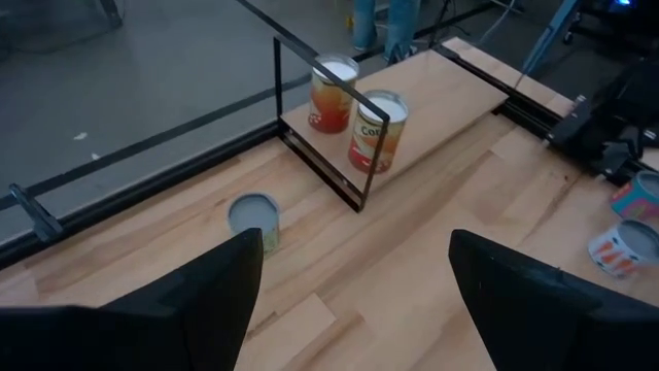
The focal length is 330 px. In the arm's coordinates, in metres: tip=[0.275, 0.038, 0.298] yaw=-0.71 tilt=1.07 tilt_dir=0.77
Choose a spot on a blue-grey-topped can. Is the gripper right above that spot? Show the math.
Blue-grey-topped can: at (252, 209)
Spot straight below the gripper: below the image
Error right in the image ~ -0.071 m
Error up in the image ~ 0.198 m
Image right, in the arm's axes = (cos(yaw), sin(yaw)) = (cos(-0.71), sin(-0.71)) = (0.758, -0.652)
Image up, in the arm's axes = (-sin(yaw), cos(yaw)) = (0.652, 0.758)
Move = error right * image right + error up * image up = -0.071 * (0.758, -0.652) + 0.198 * (0.652, 0.758) = (0.075, 0.196) m
Goal = tip + move = (0.275, 0.038) + (0.075, 0.196) = (0.350, 0.234) m
Distance to move = sqrt(0.075**2 + 0.196**2) = 0.210 m
Lined up (within 0.02 m)? 0.210 >= 0.02, so no
